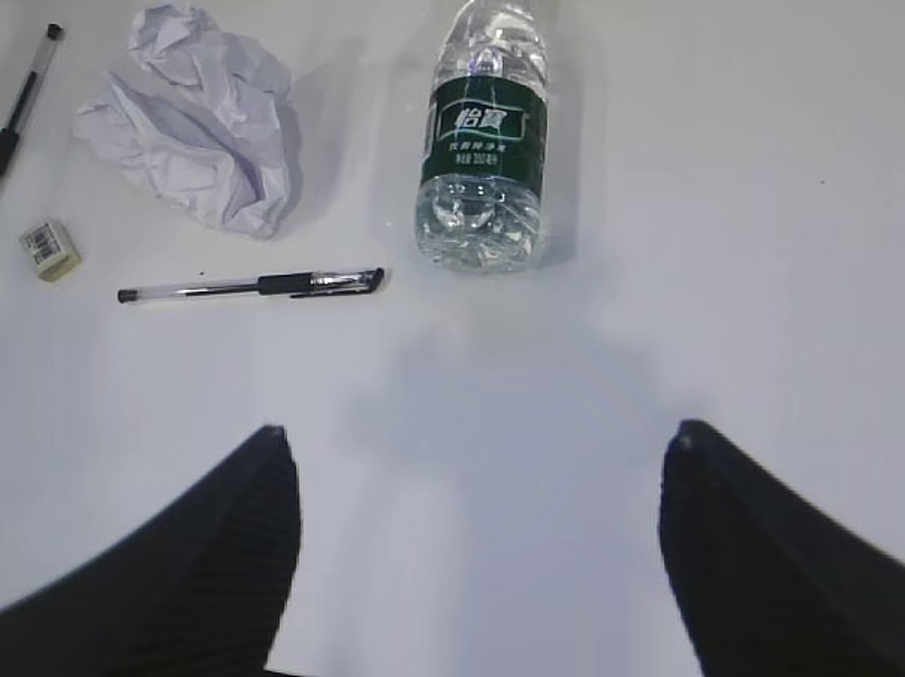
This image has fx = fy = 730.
gripper lateral delta to the bottle at x=482, y=139 - Right 8 mm.
jaw tips to the bottle at x=482, y=139 forward along the gripper's pointing direction - 239 mm.
distance, fingertips to the eraser at x=48, y=248 - 395 mm.
